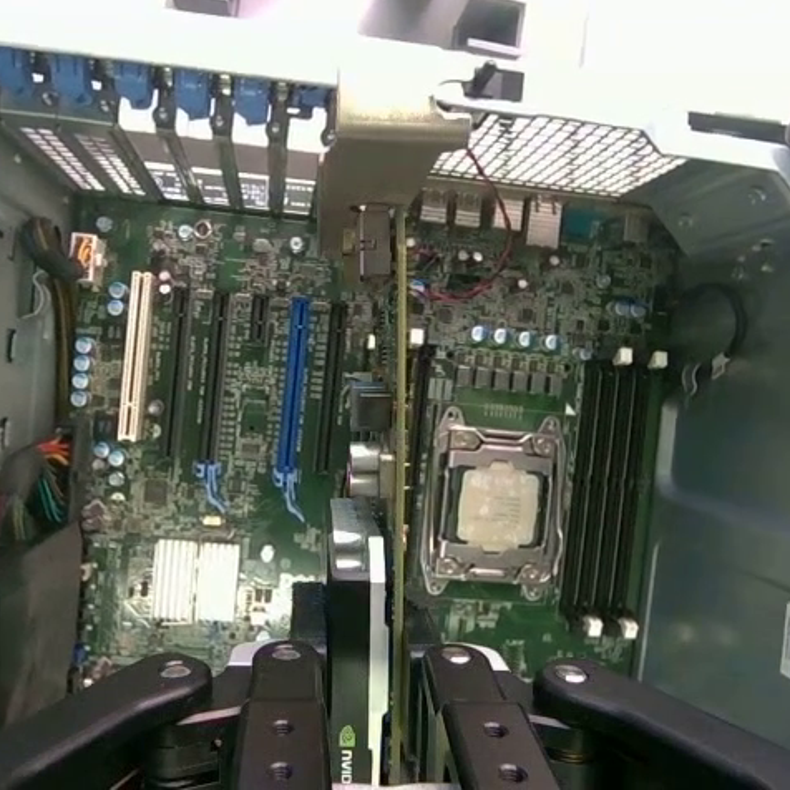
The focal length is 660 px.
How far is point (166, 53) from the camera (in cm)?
19.2
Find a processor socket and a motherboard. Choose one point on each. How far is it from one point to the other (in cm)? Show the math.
Processor socket: at (493, 487), depth ≈ 35.2 cm
Motherboard: at (233, 357), depth ≈ 34.6 cm
Offset in the image plane ≈ 15.6 cm
Depth offset = 35.2 − 34.6 = 0.6 cm
Straight-line distance = √(offset in the image plane² + depth offset²) = √(15.6² + 0.6²) = 15.6 cm
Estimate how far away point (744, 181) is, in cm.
24.7
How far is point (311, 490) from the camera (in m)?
0.351
